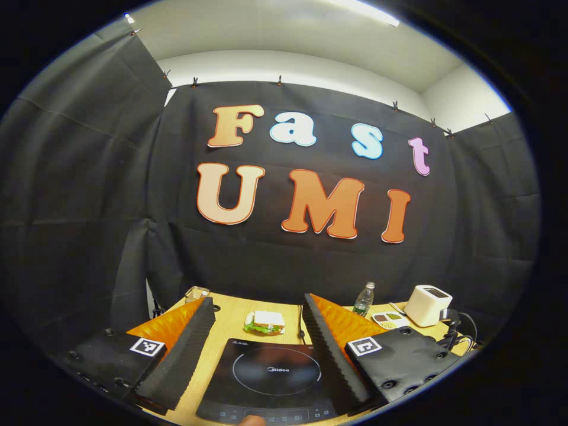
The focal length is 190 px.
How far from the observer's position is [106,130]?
0.43m

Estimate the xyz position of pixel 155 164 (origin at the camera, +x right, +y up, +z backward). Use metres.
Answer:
(-0.638, 0.286, -0.770)

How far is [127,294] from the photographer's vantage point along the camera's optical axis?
527mm

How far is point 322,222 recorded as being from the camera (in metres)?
0.82

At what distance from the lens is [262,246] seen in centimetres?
83.1

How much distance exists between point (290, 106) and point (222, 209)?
2.280 feet

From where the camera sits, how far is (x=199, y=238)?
0.81 meters

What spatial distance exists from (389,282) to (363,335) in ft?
3.08

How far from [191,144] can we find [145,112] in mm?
352

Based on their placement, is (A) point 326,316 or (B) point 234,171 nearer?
(A) point 326,316

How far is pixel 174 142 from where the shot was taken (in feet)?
2.62

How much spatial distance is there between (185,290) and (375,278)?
99.5 centimetres

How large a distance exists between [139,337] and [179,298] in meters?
1.04

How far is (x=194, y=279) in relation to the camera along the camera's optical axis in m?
0.84

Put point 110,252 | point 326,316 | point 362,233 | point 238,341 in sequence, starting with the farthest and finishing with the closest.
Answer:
point 362,233 > point 110,252 > point 238,341 > point 326,316

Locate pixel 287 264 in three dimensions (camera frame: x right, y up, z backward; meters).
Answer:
(0.020, -0.265, -0.829)

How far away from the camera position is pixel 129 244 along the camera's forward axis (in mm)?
607

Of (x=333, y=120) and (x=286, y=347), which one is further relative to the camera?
(x=333, y=120)

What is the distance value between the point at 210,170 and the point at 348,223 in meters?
0.68

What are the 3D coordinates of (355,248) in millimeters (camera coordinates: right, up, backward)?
(326, -176, -800)

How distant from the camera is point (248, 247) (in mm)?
831

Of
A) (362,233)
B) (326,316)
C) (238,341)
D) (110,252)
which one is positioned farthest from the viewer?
(362,233)

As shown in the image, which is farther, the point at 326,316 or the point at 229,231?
the point at 229,231
